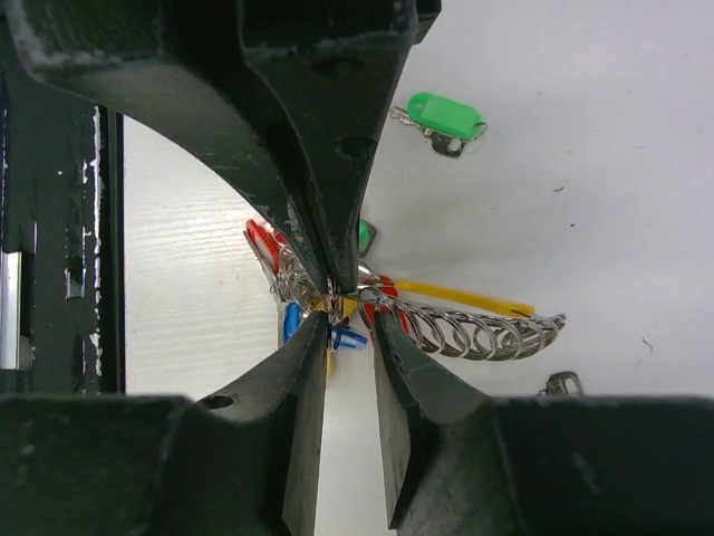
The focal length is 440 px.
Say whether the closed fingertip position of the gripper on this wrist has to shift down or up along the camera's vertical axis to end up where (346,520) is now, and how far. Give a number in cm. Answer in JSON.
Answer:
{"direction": "down", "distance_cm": 12.1}

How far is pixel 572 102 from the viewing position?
0.27 m

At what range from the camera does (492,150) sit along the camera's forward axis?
0.27 m

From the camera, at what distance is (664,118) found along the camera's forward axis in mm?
272

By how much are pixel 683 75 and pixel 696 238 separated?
0.11m

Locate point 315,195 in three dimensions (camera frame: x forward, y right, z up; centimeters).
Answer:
(11.2, -1.1, 1.9)

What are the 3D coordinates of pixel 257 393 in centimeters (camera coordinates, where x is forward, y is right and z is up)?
(7.8, -1.8, -2.2)

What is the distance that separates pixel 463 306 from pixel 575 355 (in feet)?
0.23

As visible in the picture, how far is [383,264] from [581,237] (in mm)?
121

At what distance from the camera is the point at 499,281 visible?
0.26 metres

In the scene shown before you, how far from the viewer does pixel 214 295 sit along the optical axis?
25.7 centimetres

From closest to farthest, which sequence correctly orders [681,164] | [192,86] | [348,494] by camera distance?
1. [192,86]
2. [348,494]
3. [681,164]

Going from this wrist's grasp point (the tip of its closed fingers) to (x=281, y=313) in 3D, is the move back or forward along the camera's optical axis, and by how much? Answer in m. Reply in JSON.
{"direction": "forward", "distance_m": 0.103}

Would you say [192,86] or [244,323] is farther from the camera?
[244,323]

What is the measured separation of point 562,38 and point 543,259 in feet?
0.48

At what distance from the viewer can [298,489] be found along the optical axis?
7.3 cm

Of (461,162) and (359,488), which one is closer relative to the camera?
(359,488)

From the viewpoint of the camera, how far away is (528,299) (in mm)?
255

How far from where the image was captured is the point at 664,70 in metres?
0.28

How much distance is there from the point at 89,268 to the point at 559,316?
0.916 feet

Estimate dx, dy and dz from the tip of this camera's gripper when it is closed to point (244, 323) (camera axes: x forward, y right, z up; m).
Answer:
(0.105, -0.064, -0.015)

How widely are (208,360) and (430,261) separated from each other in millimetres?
142

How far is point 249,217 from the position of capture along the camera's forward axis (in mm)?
264

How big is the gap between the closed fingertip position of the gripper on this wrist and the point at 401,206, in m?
0.13

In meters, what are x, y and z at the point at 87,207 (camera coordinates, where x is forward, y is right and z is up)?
(0.265, -0.165, 0.038)

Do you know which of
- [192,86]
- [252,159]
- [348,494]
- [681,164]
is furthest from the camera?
[681,164]

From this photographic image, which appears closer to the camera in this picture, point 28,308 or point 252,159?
point 252,159
